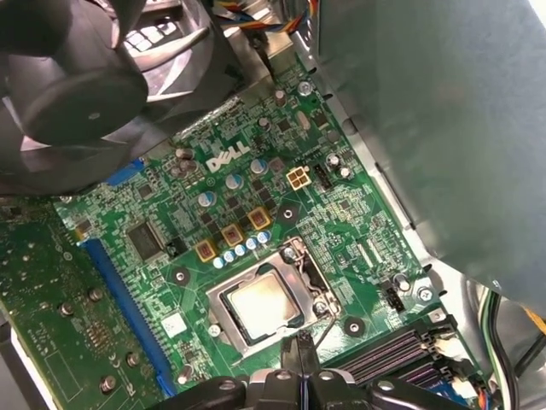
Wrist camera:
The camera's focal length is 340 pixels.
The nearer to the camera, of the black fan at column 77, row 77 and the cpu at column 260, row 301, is the black fan.
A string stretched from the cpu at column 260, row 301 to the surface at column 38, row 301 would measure one hundred eight millimetres.
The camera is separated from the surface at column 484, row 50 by sixty millimetres.
